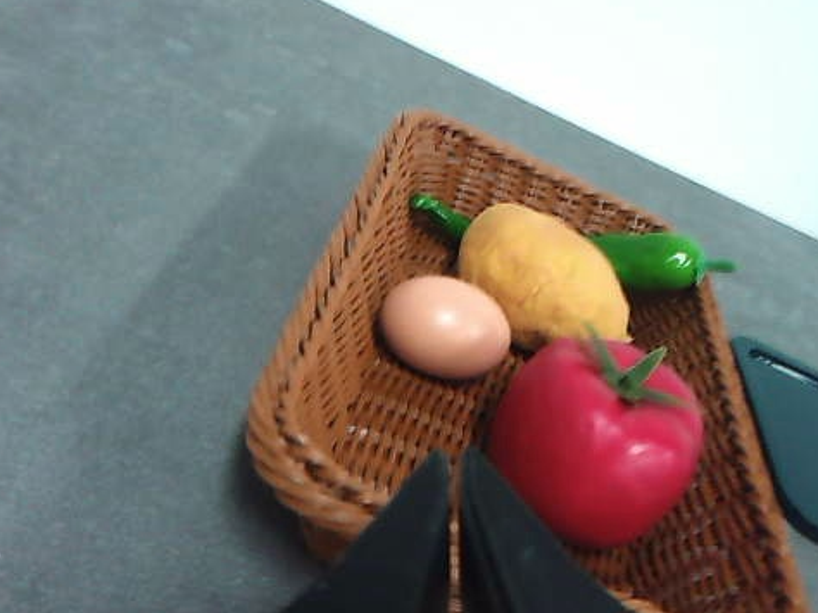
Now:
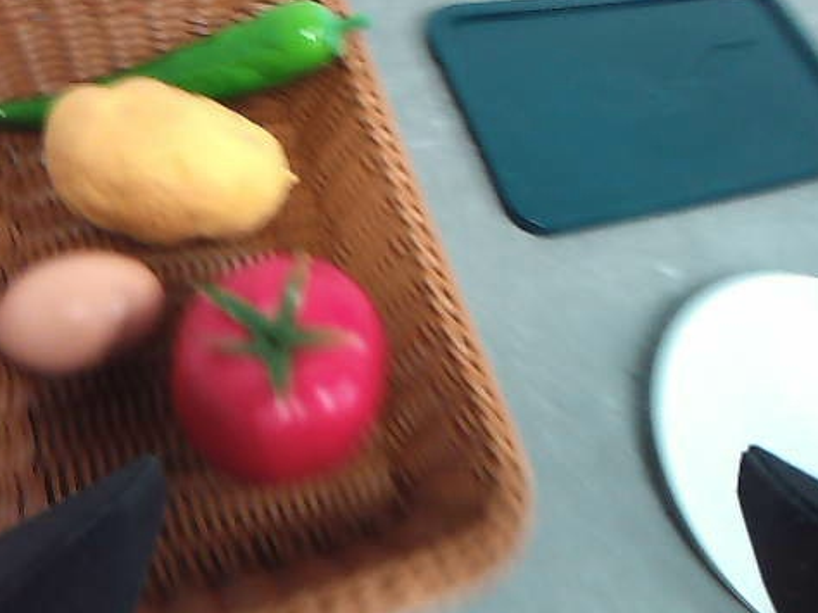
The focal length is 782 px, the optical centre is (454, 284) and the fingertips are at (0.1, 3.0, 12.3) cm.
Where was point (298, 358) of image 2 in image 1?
[639, 404]
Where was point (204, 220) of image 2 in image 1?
[562, 318]
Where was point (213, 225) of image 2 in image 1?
[565, 327]
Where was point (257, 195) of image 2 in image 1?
[606, 326]
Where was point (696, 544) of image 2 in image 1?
out of view
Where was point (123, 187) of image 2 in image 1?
[520, 263]
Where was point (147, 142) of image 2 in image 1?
[555, 246]
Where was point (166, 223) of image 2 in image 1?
[532, 306]
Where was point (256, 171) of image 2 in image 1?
[614, 308]
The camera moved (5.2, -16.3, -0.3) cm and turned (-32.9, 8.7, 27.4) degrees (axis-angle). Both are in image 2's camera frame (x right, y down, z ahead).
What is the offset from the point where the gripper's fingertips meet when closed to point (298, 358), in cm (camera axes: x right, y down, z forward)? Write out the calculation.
In image 1: (639, 404)
Lens distortion: small
With the camera's turn undone = (639, 404) rotated by (32.9, -8.7, -27.4) degrees = (454, -129)
Disparity in y = -129 − 358 = -487 px
Pixels from centre = -129 − 284 = -413 px
Depth = (focal length × move down − pixels from centre × move ahead) / disparity = (782 × (-16.3) − (-413) × (-0.3)) / (-487) = (-12746.6 − 123.9) / (-487) = -12870.5 / (-487) = 26.4 cm
Right of the camera = (x − centre x) × depth / focal length = (298 − 454) × 26.4 / 782 = -5.3 cm
Down from the camera = (y − centre y) × depth / focal length = (358 − 284) × 26.4 / 782 = 2.5 cm
Offset = (right, down, depth) − fingertips = (-5.3, 2.5, 26.4) − (0.1, 3.0, 12.3) = (-5.4, -0.5, 14.1) cm
Between the fingers? no
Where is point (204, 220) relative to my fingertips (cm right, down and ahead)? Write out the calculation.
In image 1: (562, 318)
Lens distortion: small
With the camera's turn undone = (562, 318) rotated by (32.9, -8.7, -27.4) degrees = (336, -190)
Disparity in y = -190 − 220 = -410 px
Pixels from centre = -190 − 284 = -474 px
Depth = (focal length × move down − pixels from centre × move ahead) / disparity = (782 × (-16.3) − (-474) × (-0.3)) / (-410) = (-12746.6 − 142.2) / (-410) = -12888.8 / (-410) = 31.4 cm
Right of the camera = (x − centre x) × depth / focal length = (204 − 454) × 31.4 / 782 = -10.0 cm
Down from the camera = (y − centre y) × depth / focal length = (220 − 284) × 31.4 / 782 = -2.6 cm
Offset = (right, down, depth) − fingertips = (-10.0, -2.6, 31.4) − (0.1, 3.0, 12.3) = (-10.1, -5.6, 19.1) cm
Between the fingers? no
